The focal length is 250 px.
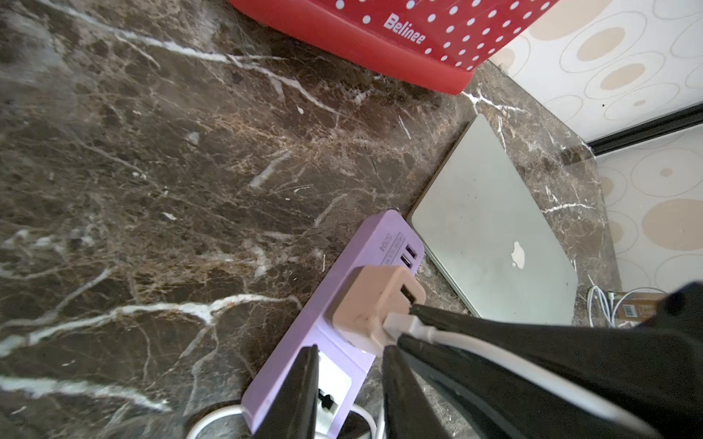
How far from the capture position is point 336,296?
157 mm

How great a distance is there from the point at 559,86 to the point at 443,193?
0.463 m

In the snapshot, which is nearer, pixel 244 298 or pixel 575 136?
pixel 244 298

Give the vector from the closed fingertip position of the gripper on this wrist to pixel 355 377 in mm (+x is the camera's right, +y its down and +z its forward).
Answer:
(4, 38, 52)

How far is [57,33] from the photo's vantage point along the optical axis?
13.5 centimetres

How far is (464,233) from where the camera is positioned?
0.873 feet

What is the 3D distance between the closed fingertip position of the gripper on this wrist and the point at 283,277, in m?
0.092

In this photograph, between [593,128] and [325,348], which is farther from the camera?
[593,128]

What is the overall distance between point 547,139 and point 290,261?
0.543 m

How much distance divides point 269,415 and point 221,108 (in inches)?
6.93

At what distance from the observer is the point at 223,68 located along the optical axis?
178 mm

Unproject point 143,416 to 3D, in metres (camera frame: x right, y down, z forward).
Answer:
(-0.105, 0.095, 0.126)

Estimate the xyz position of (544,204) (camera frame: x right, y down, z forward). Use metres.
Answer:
(0.329, -0.023, 0.412)

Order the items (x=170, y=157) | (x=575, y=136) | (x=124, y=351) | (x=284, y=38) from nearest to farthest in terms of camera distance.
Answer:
(x=124, y=351), (x=170, y=157), (x=284, y=38), (x=575, y=136)

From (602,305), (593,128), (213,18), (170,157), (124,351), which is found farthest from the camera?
(593,128)

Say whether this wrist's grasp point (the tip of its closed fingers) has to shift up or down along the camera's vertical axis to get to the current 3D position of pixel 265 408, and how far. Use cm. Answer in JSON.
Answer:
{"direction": "down", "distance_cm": 4.2}

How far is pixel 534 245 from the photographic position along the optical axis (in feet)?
1.115

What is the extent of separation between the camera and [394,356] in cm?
8.5

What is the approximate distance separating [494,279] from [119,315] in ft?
1.056

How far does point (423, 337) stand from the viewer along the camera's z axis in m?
0.098

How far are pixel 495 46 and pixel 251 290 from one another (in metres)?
0.305

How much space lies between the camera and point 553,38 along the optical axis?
16.35 inches

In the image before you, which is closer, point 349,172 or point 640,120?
point 349,172

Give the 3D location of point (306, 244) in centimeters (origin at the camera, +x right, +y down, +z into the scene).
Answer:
(-3.2, 1.8, 18.7)

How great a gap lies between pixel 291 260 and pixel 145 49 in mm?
157

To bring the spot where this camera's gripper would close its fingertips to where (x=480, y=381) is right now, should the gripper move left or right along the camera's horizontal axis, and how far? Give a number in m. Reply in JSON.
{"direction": "right", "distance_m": 0.042}

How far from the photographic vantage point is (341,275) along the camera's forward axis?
0.167m
